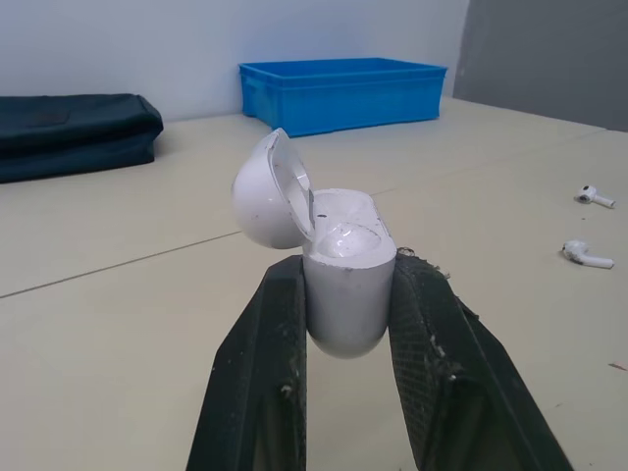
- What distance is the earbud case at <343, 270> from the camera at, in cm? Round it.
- 8 cm
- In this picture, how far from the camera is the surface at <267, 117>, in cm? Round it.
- 58 cm
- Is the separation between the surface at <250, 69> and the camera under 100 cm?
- yes
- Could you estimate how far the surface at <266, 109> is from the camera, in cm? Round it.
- 58 cm
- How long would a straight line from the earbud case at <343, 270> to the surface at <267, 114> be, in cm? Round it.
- 54 cm
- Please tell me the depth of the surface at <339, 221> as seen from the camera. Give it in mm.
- 91 mm
